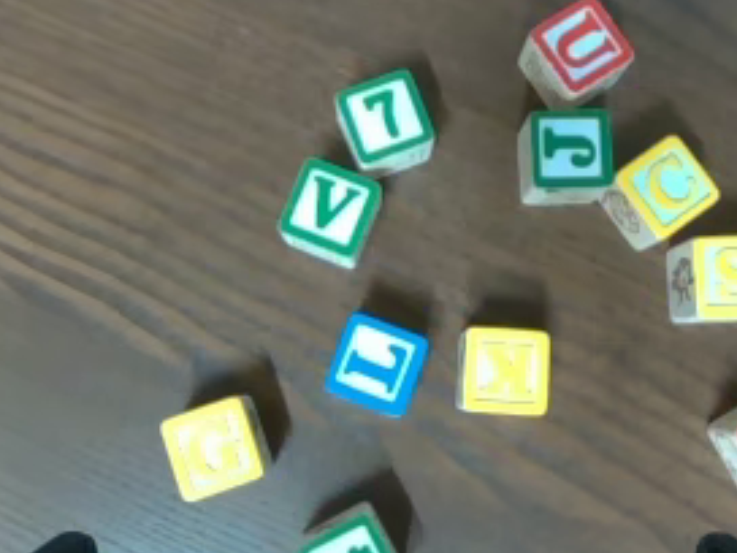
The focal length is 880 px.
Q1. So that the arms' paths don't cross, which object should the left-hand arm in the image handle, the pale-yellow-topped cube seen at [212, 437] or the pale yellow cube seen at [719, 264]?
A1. the pale-yellow-topped cube

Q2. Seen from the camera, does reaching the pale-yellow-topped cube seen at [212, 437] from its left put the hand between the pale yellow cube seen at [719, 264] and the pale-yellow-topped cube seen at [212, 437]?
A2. no

